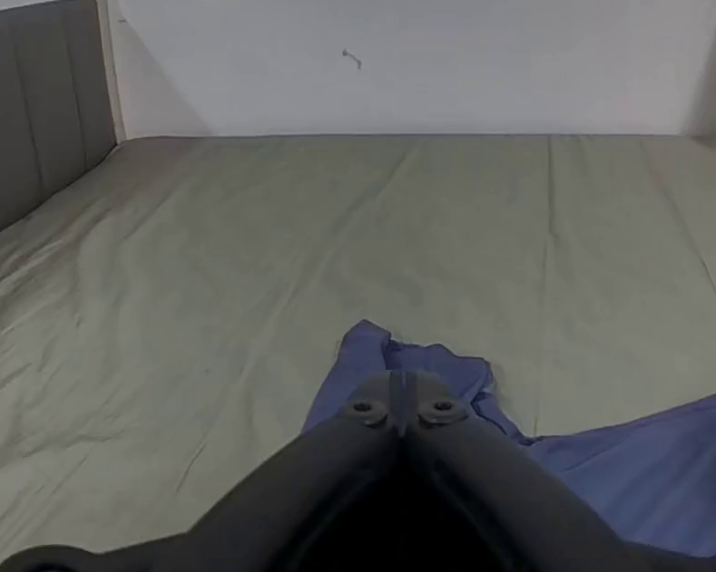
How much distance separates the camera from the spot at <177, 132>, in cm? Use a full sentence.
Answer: The spot at <177, 132> appears at a camera distance of 116.2 cm.
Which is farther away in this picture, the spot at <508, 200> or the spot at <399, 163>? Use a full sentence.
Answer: Between the spot at <508, 200> and the spot at <399, 163>, the object deeper in the scene is the spot at <399, 163>.
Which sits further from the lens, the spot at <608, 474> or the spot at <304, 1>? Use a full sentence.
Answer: In terms of distance to the camera, between the spot at <304, 1> and the spot at <608, 474> the larger belongs to the spot at <304, 1>.
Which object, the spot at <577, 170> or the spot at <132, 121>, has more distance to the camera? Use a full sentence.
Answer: Seen from the camera, of the spot at <577, 170> and the spot at <132, 121> the further one is the spot at <132, 121>.
